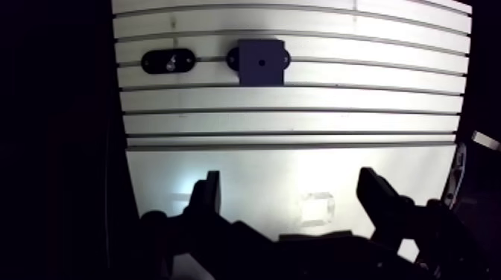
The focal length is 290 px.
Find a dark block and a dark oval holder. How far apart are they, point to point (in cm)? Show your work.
Dark block: at (273, 50), depth ≈ 44.5 cm
Dark oval holder: at (153, 62), depth ≈ 50.0 cm
Gap in the image plane ≈ 21.5 cm
Depth gap = 50.0 - 44.5 = 5.5 cm
Distance = sqrt(gap in the image plane^2 + depth gap^2) = sqrt(21.5^2 + 5.5^2) = 22.2 cm
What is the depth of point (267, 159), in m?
0.586
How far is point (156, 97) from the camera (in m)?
0.543
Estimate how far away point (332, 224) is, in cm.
65.4
